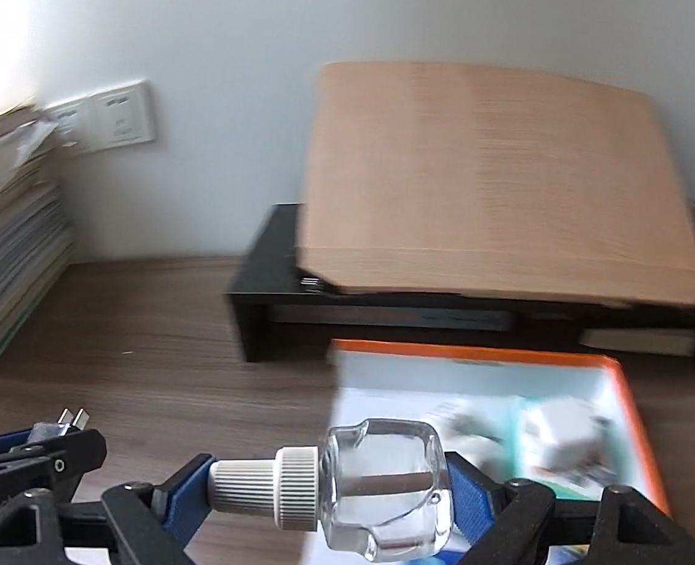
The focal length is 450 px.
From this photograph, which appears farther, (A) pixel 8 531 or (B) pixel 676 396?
(B) pixel 676 396

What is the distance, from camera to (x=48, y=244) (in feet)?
1.751

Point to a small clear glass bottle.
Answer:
(384, 493)

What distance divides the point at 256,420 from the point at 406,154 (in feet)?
0.868

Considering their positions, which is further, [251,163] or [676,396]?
[251,163]

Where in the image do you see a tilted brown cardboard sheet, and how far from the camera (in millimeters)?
[494, 185], 386 millimeters

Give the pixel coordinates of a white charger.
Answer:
[565, 438]

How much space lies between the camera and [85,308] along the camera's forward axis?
1.647ft

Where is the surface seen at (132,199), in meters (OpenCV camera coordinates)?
(-0.287, -0.120, 0.568)

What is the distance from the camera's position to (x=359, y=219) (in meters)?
0.382

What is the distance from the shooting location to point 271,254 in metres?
0.422

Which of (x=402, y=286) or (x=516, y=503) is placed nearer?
(x=516, y=503)

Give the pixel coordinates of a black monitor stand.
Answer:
(261, 302)

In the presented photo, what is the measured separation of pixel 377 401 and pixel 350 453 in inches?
9.66

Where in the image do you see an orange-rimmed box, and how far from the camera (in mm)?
[624,388], 295 mm

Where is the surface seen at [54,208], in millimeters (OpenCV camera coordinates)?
(-407, -119, 547)

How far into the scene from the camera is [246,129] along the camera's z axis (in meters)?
0.512

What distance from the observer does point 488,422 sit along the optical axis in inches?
13.04

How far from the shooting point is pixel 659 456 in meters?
0.291

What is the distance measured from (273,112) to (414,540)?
0.487 meters

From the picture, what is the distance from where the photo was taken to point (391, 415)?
1.129 ft
